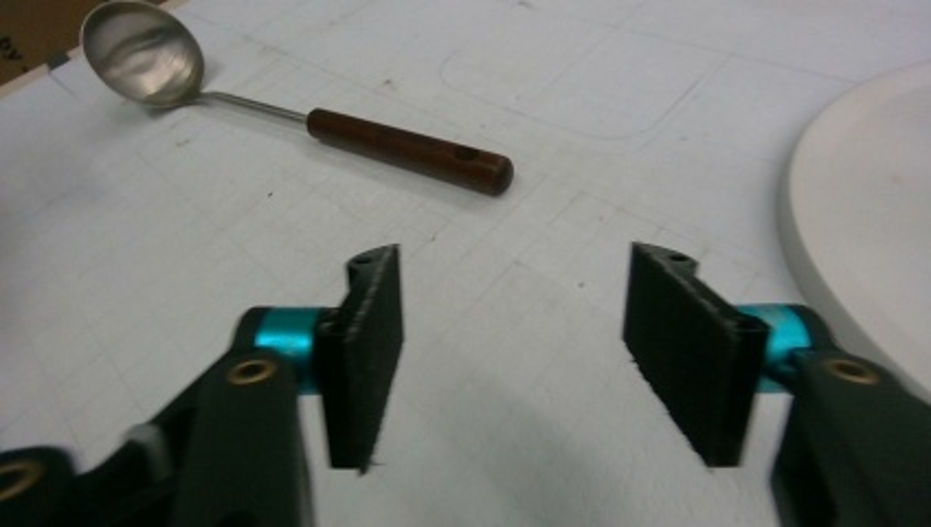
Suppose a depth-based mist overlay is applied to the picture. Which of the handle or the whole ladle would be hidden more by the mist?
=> the whole ladle
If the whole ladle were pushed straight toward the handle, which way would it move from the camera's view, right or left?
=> right
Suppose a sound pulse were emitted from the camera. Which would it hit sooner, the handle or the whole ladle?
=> the handle
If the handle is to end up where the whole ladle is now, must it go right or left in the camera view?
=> left
